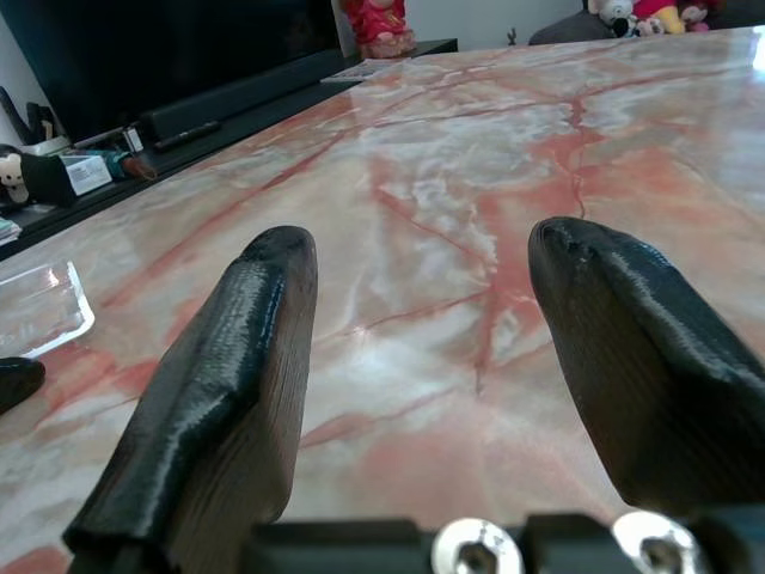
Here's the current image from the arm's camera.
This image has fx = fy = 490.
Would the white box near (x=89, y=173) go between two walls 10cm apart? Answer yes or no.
yes

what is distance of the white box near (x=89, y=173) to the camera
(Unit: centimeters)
100.0cm

